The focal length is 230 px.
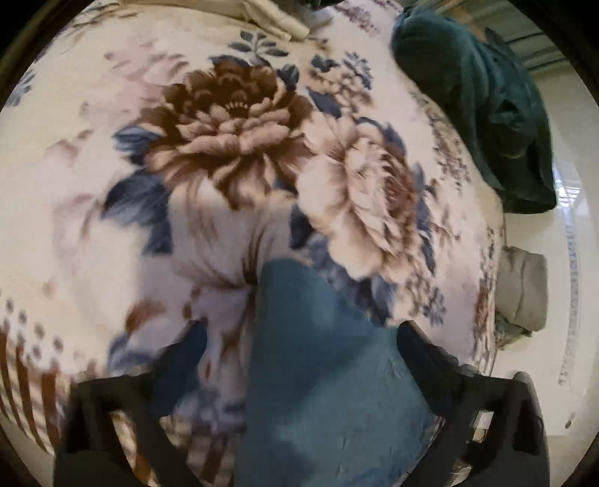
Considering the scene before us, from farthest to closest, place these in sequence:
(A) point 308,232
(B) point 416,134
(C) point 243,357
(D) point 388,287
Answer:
1. (B) point 416,134
2. (D) point 388,287
3. (A) point 308,232
4. (C) point 243,357

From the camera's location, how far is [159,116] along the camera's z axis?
0.121m

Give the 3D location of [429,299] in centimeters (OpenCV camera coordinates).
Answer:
(16.8, 6.1, 25.9)

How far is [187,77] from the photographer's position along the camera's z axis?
0.428ft

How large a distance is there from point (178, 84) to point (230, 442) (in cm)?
29.7

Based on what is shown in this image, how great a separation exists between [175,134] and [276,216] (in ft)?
0.330

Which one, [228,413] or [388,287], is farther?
[388,287]

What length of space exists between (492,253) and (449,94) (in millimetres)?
418

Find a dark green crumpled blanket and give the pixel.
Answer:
(483,105)

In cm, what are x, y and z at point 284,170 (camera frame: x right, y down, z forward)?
(-1.4, -6.7, 17.3)

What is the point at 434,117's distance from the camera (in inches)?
13.76

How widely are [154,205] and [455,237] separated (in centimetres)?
40.5

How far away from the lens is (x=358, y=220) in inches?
8.17

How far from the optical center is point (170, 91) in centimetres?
12.4

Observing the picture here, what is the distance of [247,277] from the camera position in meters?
0.153

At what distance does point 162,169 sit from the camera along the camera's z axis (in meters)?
0.125

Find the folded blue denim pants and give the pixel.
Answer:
[322,375]

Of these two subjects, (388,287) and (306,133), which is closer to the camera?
(306,133)

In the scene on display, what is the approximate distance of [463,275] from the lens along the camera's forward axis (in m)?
0.327
